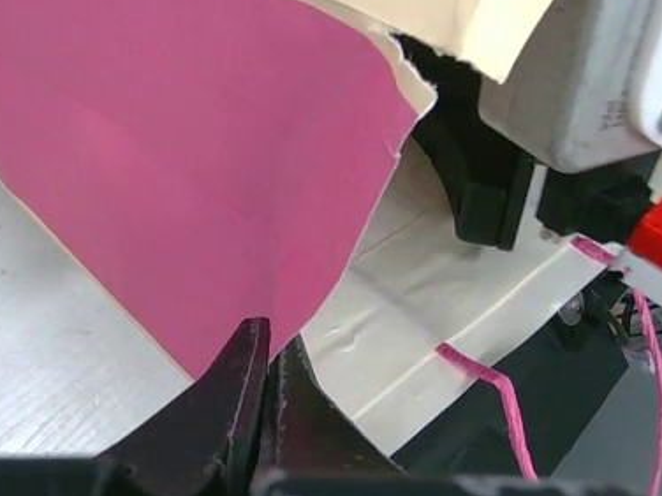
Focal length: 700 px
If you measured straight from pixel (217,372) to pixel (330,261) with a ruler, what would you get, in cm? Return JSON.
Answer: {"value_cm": 2.5}
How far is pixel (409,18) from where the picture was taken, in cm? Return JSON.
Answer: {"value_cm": 9.1}
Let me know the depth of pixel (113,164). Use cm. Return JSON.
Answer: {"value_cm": 14.5}
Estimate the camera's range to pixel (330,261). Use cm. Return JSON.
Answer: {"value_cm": 11.3}
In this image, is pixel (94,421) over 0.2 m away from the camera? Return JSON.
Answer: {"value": true}
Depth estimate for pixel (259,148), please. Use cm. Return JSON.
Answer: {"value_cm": 11.3}
